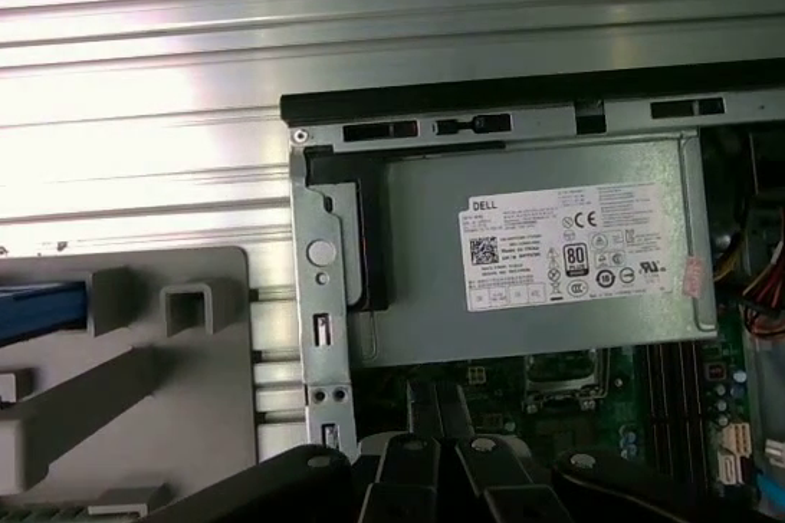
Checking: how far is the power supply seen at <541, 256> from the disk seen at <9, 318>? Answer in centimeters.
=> 24.4cm
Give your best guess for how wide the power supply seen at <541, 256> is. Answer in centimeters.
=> 7.7cm
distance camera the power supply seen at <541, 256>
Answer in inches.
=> 8.4in
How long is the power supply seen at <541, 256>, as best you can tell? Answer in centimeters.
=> 12.0cm
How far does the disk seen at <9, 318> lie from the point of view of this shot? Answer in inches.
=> 10.4in
